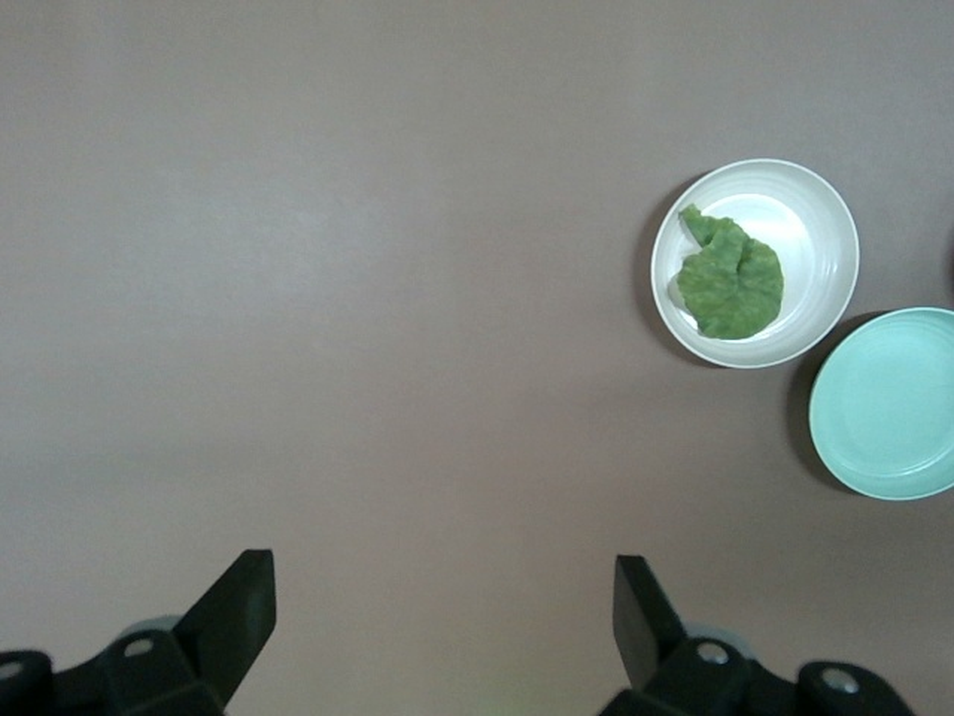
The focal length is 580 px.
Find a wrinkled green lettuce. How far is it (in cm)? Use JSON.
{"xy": [731, 284], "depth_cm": 56.0}
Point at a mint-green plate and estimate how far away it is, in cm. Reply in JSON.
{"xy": [883, 394], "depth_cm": 59.0}
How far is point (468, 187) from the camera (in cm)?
56.7
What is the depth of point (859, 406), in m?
0.591
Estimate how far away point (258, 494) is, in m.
0.624
